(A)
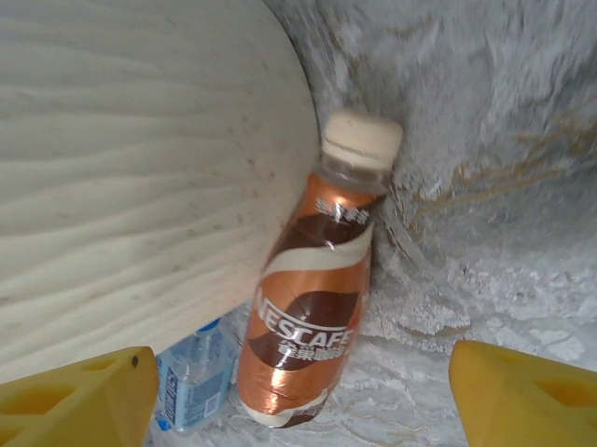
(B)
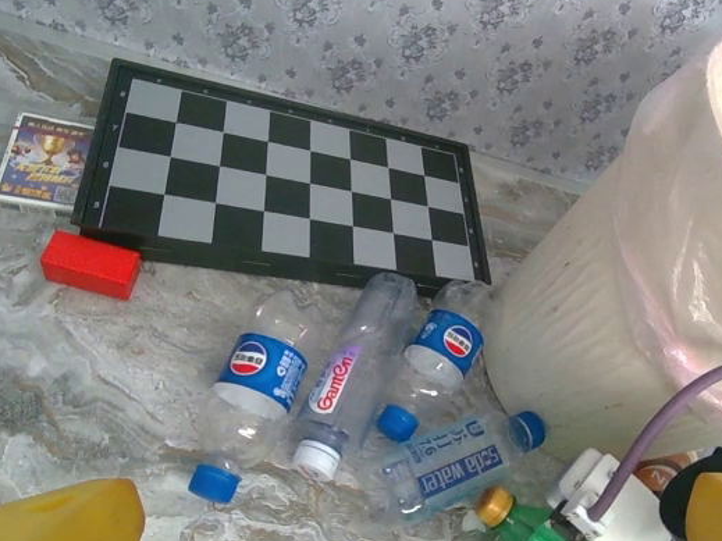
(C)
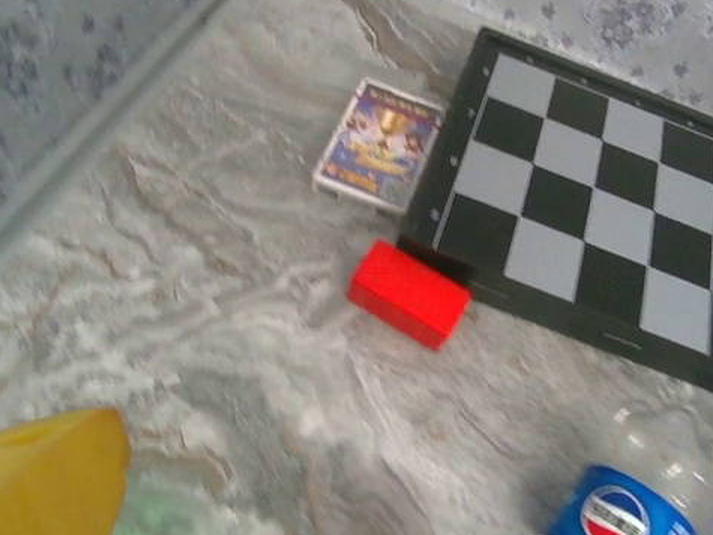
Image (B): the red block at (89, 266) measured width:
3.8 cm
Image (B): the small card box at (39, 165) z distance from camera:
43.2 cm
